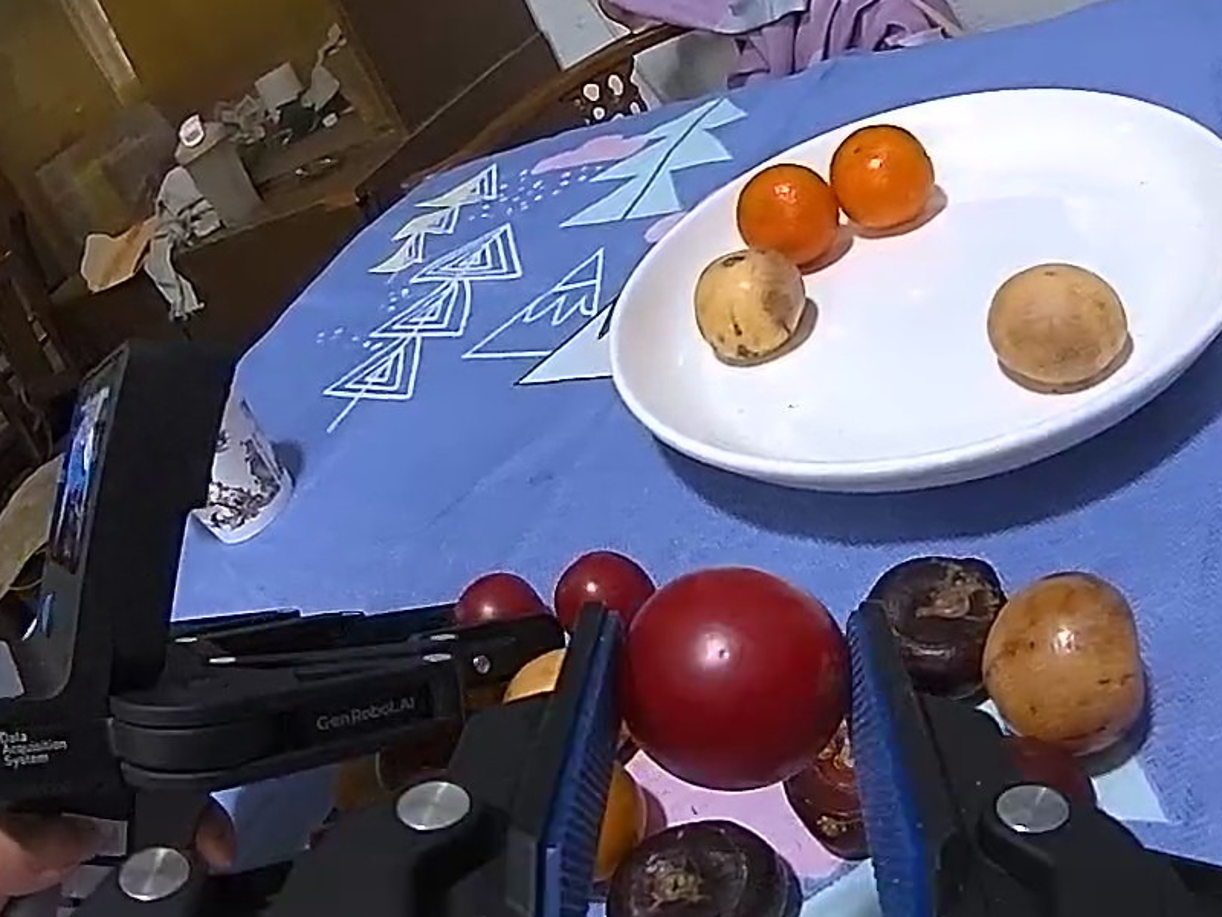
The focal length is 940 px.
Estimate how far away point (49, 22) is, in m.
1.37
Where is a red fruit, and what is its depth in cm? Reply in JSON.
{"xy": [497, 595], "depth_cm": 28.6}
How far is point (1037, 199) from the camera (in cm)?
39.3
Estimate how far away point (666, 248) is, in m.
0.42
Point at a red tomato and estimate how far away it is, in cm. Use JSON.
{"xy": [733, 685], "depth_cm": 11.1}
